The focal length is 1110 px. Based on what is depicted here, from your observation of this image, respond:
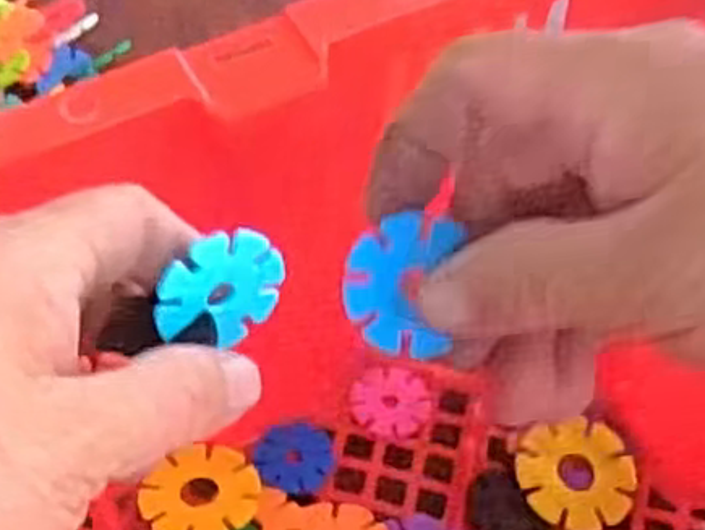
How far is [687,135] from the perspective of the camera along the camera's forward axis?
21.8cm

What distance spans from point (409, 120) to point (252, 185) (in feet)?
0.216

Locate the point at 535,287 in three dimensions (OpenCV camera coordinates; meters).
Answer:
(0.036, 0.005, 0.234)

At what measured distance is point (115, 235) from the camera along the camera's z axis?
23.0 cm

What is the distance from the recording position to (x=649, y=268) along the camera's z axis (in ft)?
0.722

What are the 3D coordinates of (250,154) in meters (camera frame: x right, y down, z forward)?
(-0.028, -0.030, 0.302)

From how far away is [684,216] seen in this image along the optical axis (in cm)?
21.7

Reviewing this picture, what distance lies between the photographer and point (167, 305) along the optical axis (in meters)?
0.243

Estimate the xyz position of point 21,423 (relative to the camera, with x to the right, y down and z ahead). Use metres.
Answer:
(-0.059, 0.028, 0.191)

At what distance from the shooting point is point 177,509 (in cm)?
38.5

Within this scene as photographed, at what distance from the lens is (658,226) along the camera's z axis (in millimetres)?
220

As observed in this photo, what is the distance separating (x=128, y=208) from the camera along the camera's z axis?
235mm

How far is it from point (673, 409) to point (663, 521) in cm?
4.2

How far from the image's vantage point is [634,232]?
0.223 metres
